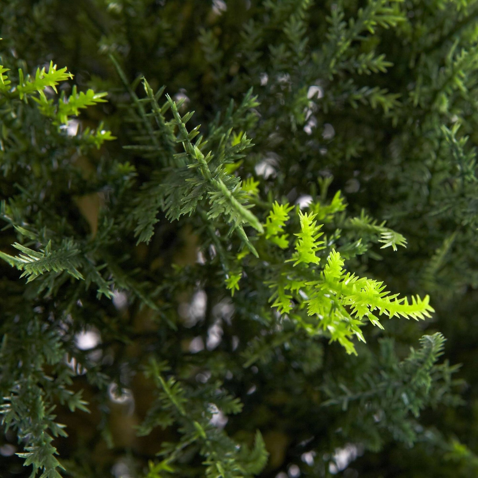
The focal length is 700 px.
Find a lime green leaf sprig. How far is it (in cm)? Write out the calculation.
Position in the image: (331, 287)
Edges: (265, 229), (417, 319)
Apparent size = sqrt((417 - 265)**2 + (319 - 229)**2) = 177 px
Actual size ~ 7.0 cm
Depth = focal length * actual size / apparent size = 700 * 7.0 / 177 = 27.7 cm
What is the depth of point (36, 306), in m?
0.33
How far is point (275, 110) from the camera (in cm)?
34.6
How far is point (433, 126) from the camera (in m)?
0.35
